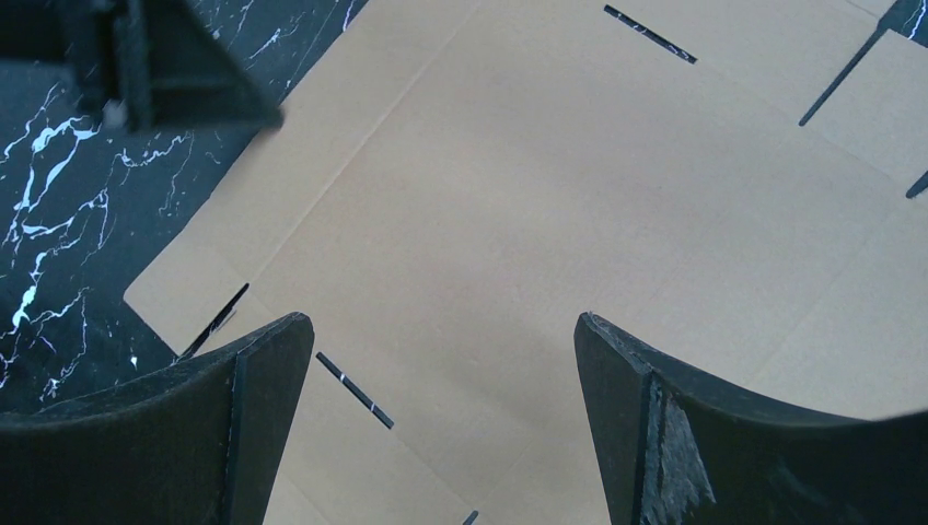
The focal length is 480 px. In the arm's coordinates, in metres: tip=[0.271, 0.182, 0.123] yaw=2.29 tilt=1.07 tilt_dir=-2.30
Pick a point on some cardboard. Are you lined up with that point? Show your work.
Cardboard: pixel (517, 174)
Where the gripper would land if lowered straight down: (491, 335)
Error right in the picture ≈ 0.016 m
Error up in the picture ≈ 0.088 m
Picture right, in the arm's axes = (cos(yaw), sin(yaw)) = (cos(2.29), sin(2.29)) = (-0.659, 0.752)
Picture up, in the arm's axes = (-sin(yaw), cos(yaw)) = (-0.752, -0.659)
Move = error right × picture right + error up × picture up = 0.016 × (-0.659, 0.752) + 0.088 × (-0.752, -0.659) = (-0.077, -0.046) m
Target = tip + move = (0.271, 0.182) + (-0.077, -0.046) = (0.194, 0.136) m
Length of the move = √((-0.077)² + (-0.046)²) = 0.090 m
Lined up (within 0.02 m)? 0.090 ≥ 0.02, so no
